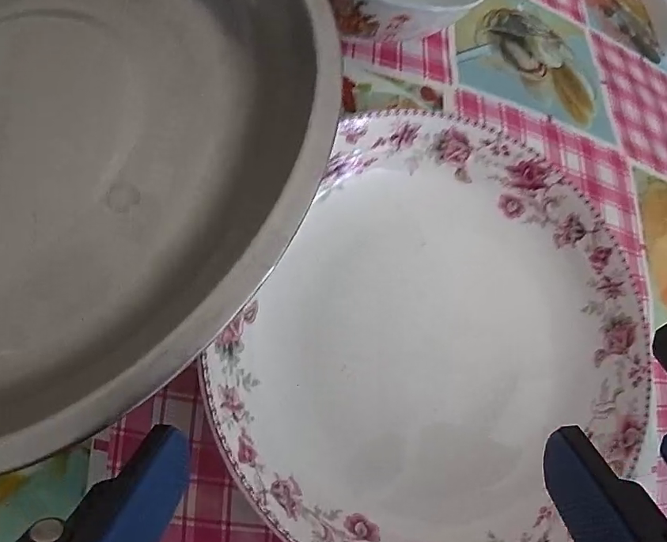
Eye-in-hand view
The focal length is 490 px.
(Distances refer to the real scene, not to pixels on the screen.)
The direct distance between the point at [400, 275] and the point at [263, 536] works out to 10.7 cm.
Comparing the point at [263, 536] with the point at [305, 315], the nearer to the camera is the point at [263, 536].
The point at [358, 412] appears at a camera distance of 16.1 cm.
From the viewpoint of this photo, the point at [102, 159] is 14.2 cm away.
In camera coordinates, the point at [594, 68] has a depth of 28.4 cm.
Depth-wise, the point at [400, 275] exceeds the point at [35, 159] by 4.7 cm.
Between the point at [305, 315] and the point at [594, 68], the distance is 27.4 cm.
The real-world distance between the point at [102, 159] and the point at [35, 159] is approximately 2.5 cm.
